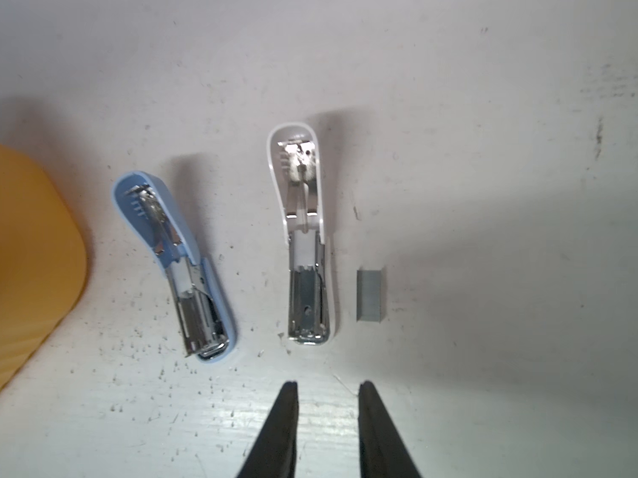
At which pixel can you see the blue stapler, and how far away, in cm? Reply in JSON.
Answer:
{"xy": [176, 263], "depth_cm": 17.5}

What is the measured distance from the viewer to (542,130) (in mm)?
146

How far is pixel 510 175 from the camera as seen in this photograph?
14.8cm

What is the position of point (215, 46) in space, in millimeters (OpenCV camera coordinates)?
(-75, -131, 207)

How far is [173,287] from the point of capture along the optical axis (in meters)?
0.173

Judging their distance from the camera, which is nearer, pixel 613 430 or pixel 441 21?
pixel 613 430

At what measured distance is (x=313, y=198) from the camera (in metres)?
0.164

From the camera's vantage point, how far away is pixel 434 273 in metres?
0.152

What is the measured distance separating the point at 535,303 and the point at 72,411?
0.292m

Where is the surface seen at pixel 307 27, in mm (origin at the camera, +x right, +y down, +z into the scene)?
(-8, -133, 189)

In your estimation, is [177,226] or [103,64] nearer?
[177,226]

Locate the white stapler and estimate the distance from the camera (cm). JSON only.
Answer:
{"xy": [305, 246], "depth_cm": 15.6}

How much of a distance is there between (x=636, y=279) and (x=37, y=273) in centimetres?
31.4

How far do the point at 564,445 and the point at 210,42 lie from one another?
11.99 inches

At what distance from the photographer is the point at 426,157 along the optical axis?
160 mm

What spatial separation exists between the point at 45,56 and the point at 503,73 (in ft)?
1.176

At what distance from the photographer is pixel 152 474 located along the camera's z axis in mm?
182

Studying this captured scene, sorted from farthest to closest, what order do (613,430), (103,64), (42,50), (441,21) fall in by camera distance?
(42,50)
(103,64)
(441,21)
(613,430)

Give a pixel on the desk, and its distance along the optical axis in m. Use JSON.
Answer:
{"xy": [495, 114], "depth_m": 0.153}

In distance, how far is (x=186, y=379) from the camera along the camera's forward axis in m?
0.183
